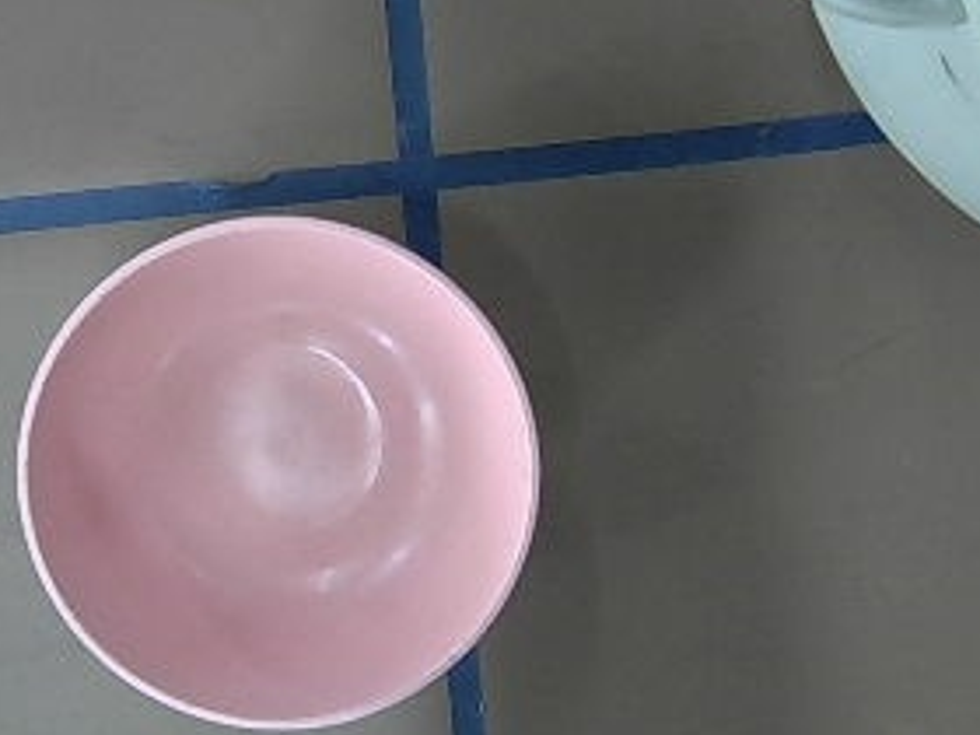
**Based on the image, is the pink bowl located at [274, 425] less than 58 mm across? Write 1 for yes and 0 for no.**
0

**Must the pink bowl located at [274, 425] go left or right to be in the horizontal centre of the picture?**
Right

